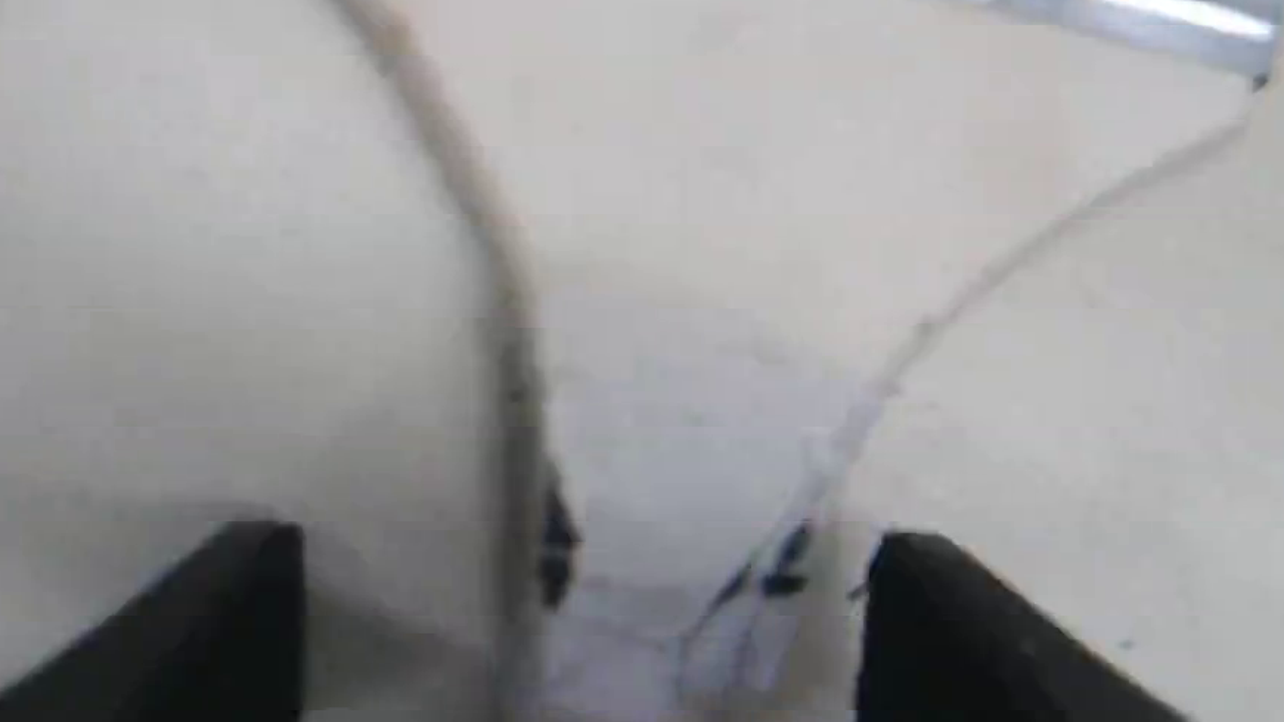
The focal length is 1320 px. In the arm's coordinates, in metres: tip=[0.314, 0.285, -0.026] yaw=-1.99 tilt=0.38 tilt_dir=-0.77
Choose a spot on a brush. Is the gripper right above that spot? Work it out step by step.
Brush: at (681, 455)
Where the gripper would land: (580, 614)
Error right in the picture ≈ 0.010 m
Error up in the picture ≈ 0.015 m
Picture right, in the arm's axes = (cos(yaw), sin(yaw)) = (cos(-1.99), sin(-1.99)) = (-0.407, -0.913)
Picture up, in the arm's axes = (-sin(yaw), cos(yaw)) = (0.913, -0.407)
Move = error right * picture right + error up * picture up = 0.010 * (-0.407, -0.913) + 0.015 * (0.913, -0.407) = (0.010, -0.015) m
Goal = tip + move = (0.314, 0.285) + (0.010, -0.015) = (0.324, 0.270) m
Length of the move = sqrt(0.010^2 + (-0.015)^2) = 0.018 m
Lined up (within 0.02 m)? 0.018 < 0.02, so yes
